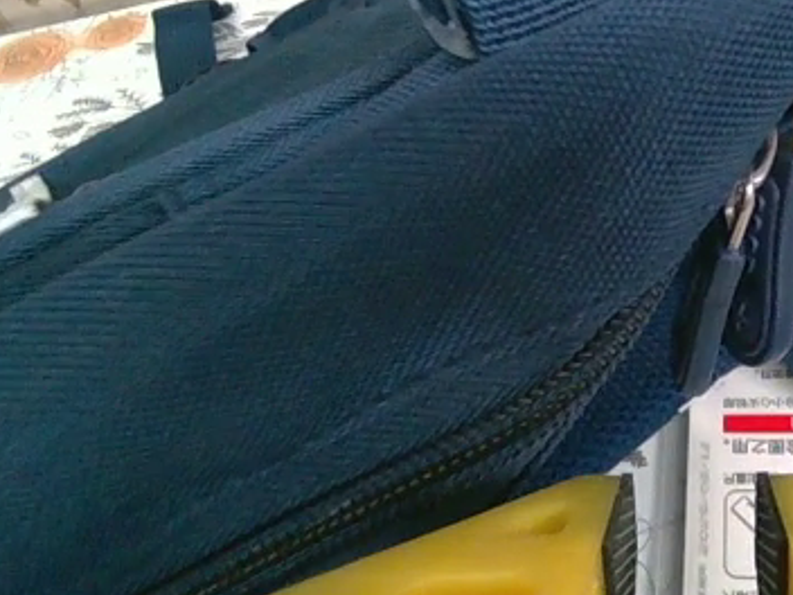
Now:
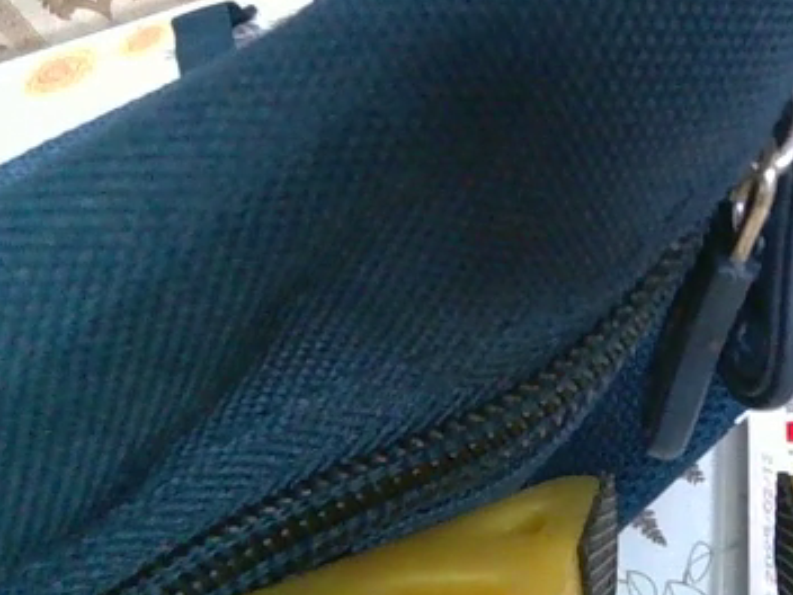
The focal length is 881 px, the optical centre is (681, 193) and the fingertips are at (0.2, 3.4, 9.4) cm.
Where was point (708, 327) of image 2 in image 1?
[717, 300]
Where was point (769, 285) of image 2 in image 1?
[762, 272]
